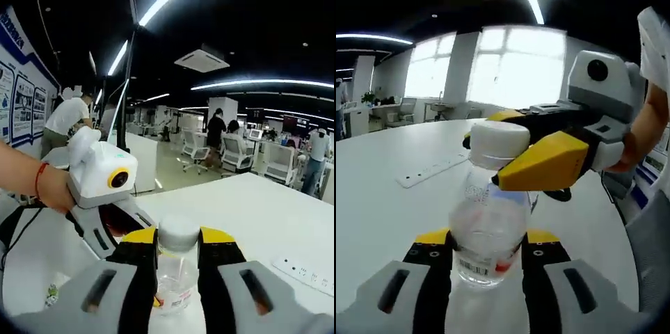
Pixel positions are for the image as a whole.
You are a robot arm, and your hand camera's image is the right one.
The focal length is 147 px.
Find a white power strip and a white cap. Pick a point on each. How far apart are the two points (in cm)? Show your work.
White power strip: at (431, 170), depth: about 39.0 cm
White cap: at (498, 136), depth: about 6.9 cm
Offset across the image: about 16.5 cm
Depth offset = 39.0 - 6.9 = 32.1 cm
Straight-line distance = sqrt(offset across the image^2 + depth offset^2) = sqrt(16.5^2 + 32.1^2) = 36.1 cm
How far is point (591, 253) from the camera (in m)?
0.194
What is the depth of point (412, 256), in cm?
6.5
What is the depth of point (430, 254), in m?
0.069
